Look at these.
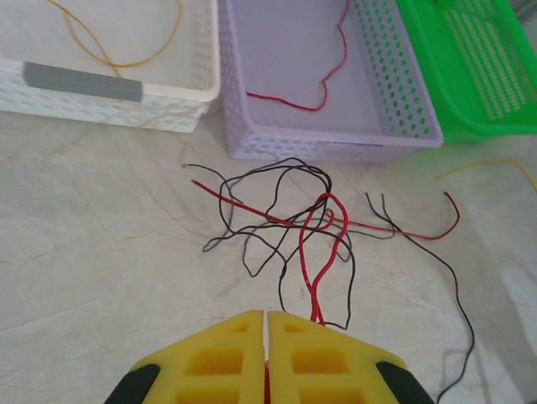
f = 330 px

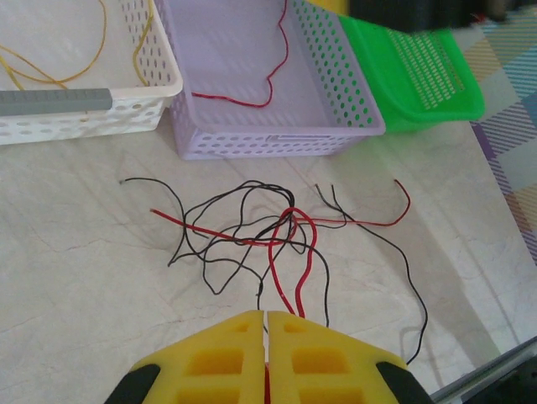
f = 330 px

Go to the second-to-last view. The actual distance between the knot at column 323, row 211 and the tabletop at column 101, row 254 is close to 237 mm.
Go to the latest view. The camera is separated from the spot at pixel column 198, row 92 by 398 mm.
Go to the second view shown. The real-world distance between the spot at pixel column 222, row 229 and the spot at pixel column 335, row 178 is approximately 188 mm.
